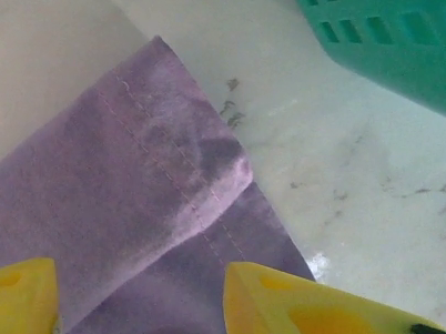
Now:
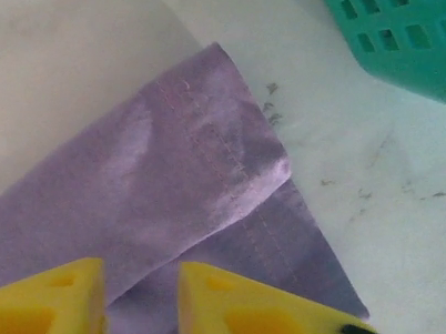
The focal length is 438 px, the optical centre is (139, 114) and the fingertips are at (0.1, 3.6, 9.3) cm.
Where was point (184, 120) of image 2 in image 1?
[129, 125]
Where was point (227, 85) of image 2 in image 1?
[173, 82]
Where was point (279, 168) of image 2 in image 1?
[238, 168]
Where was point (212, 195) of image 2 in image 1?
[170, 208]
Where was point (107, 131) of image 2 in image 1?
[42, 146]
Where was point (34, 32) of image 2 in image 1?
out of view
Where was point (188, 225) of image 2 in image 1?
[143, 244]
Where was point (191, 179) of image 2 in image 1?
[144, 192]
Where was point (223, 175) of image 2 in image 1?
[180, 185]
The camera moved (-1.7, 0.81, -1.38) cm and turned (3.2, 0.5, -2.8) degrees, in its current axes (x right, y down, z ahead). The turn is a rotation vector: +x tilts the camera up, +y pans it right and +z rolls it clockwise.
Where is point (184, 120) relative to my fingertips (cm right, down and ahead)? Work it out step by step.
Match in image 1: (129, 125)
Lens distortion: small
Without the rotation = (129, 125) rotated by (-3.2, -0.5, 2.8) degrees = (124, 149)
Parallax in x = 124 − 184 = -60 px
Pixels from centre = 124 − 139 = -15 px
Depth = (focal length × move right − pixels from centre × move ahead) ÷ parallax = (438 × (-1.7) − (-15) × (-1.38)) ÷ (-60) = (-744.6 − 20.7) ÷ (-60) = -765.3 ÷ (-60) = 12.8 cm
Right of the camera = (x − centre x) × depth ÷ focal length = (184 − 139) × 12.8 ÷ 438 = 1.3 cm
Down from the camera = (y − centre y) × depth ÷ focal length = (120 − 114) × 12.8 ÷ 438 = 0.2 cm
Offset = (right, down, depth) − fingertips = (1.3, 0.2, 12.8) − (0.1, 3.6, 9.3) = (1.2, -3.4, 3.5) cm
If I closed now, would that point be between the fingertips? no
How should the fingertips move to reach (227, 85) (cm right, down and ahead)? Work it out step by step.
Match in image 1: (173, 82)
Lens distortion: small
Without the rotation = (173, 82) rotated by (-3.2, -0.5, 2.8) degrees = (170, 108)
Parallax in x = 170 − 227 = -57 px
Pixels from centre = 170 − 139 = 31 px
Depth = (focal length × move right − pixels from centre × move ahead) ÷ parallax = (438 × (-1.7) − 31 × (-1.38)) ÷ (-57) = (-744.6 − (-42.78)) ÷ (-57) = -701.82 ÷ (-57) = 12.3 cm
Right of the camera = (x − centre x) × depth ÷ focal length = (227 − 139) × 12.3 ÷ 438 = 2.5 cm
Down from the camera = (y − centre y) × depth ÷ focal length = (85 − 114) × 12.3 ÷ 438 = -0.8 cm
Offset = (right, down, depth) − fingertips = (2.5, -0.8, 12.3) − (0.1, 3.6, 9.3) = (2.4, -4.4, 3.0) cm
If I closed now, would that point be between the fingertips? no
